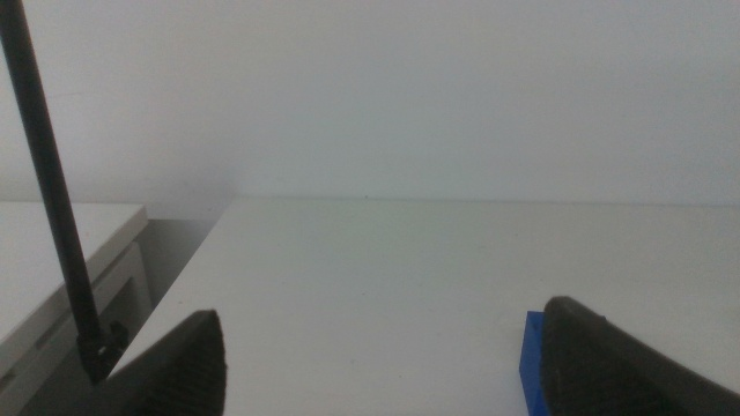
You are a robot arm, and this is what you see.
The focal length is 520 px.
From the end effector fingertips to the thin black rod it is 387 mm.
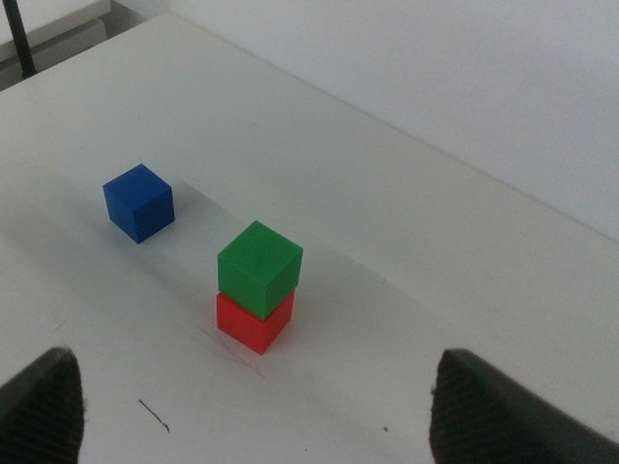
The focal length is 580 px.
From the end effector fingertips to the green cube at (259, 259) it is 345 mm.
